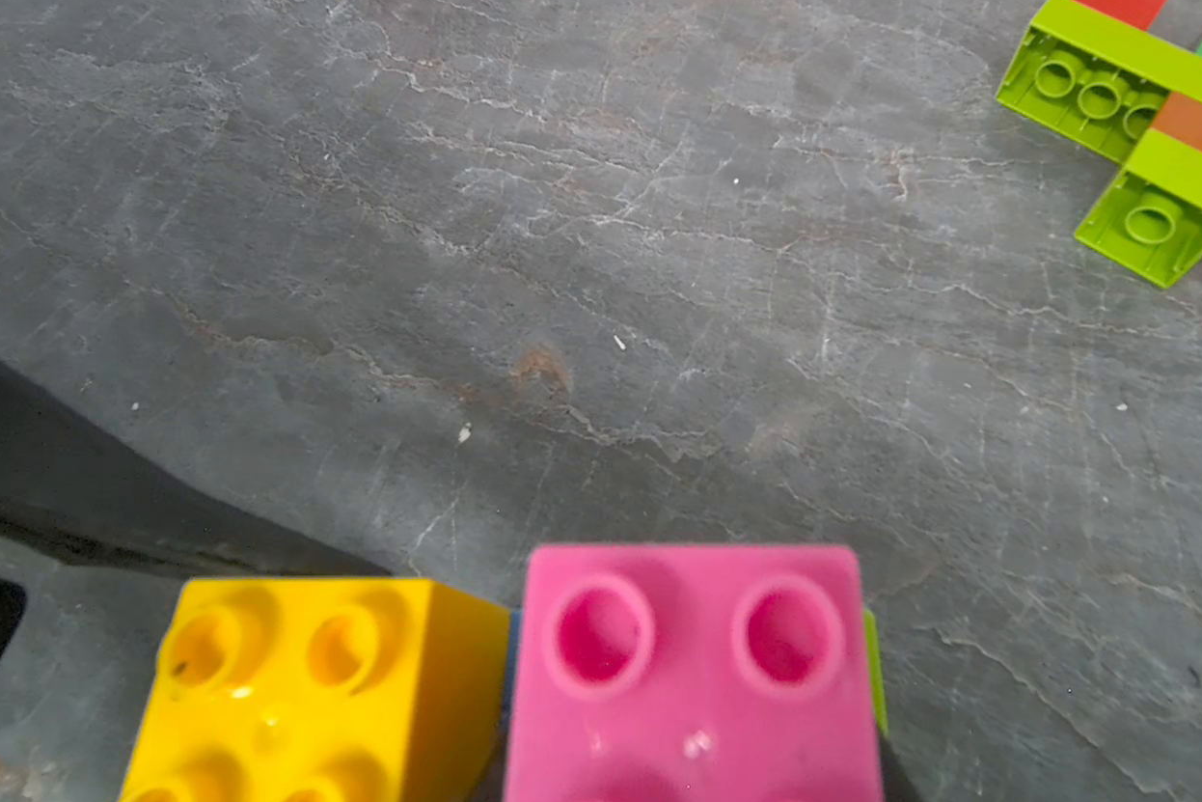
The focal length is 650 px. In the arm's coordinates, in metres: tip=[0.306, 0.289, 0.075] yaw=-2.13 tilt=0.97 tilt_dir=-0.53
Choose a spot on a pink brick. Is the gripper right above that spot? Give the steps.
Pink brick: pixel (696, 797)
Spot straight below the gripper: (690, 708)
Offset right in the picture ≈ 0.002 m
Offset up in the picture ≈ -0.007 m
Picture right, in the arm's axes = (cos(yaw), sin(yaw)) = (cos(-2.13), sin(-2.13)) = (-0.531, -0.848)
Picture up, in the arm's axes = (-sin(yaw), cos(yaw)) = (0.848, -0.531)
Move = offset right · picture right + offset up · picture up = 0.002 · (-0.531, -0.848) + (-0.007) · (0.848, -0.531) = (-0.007, 0.002) m
Target = tip + move = (0.306, 0.289) + (-0.007, 0.002) = (0.299, 0.291) m
Distance to move = √((-0.007)² + 0.002²) = 0.007 m
Lined up (within 0.02 m)? 0.007 < 0.02, so yes
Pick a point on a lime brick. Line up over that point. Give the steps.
Lime brick: pixel (1178, 194)
Spot straight below the gripper: (690, 708)
Offset right in the picture ≈ 0.136 m
Offset up in the picture ≈ 0.122 m
Picture right, in the arm's axes = (cos(yaw), sin(yaw)) = (cos(-2.13), sin(-2.13)) = (-0.531, -0.848)
Picture up, in the arm's axes = (-sin(yaw), cos(yaw)) = (0.848, -0.531)
Move = offset right · picture right + offset up · picture up = 0.136 · (-0.531, -0.848) + 0.122 · (0.848, -0.531) = (0.031, -0.180) m
Target = tip + move = (0.306, 0.289) + (0.031, -0.180) = (0.337, 0.109) m
Distance to move = √(0.031² + (-0.180)²) = 0.183 m
Lined up already (within 0.02 m)? 0.183 ≥ 0.02, so no
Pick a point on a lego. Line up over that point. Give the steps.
Lego: pixel (1094, 73)
Spot straight below the gripper: (690, 708)
Offset right in the picture ≈ 0.135 m
Offset up in the picture ≈ 0.180 m
Picture right, in the arm's axes = (cos(yaw), sin(yaw)) = (cos(-2.13), sin(-2.13)) = (-0.531, -0.848)
Picture up, in the arm's axes = (-sin(yaw), cos(yaw)) = (0.848, -0.531)
Move = offset right · picture right + offset up · picture up = 0.135 · (-0.531, -0.848) + 0.180 · (0.848, -0.531) = (0.081, -0.210) m
Target = tip + move = (0.306, 0.289) + (0.081, -0.210) = (0.387, 0.079) m
Distance to move = √(0.081² + (-0.210)²) = 0.225 m
Lined up already (within 0.02 m)? 0.225 ≥ 0.02, so no
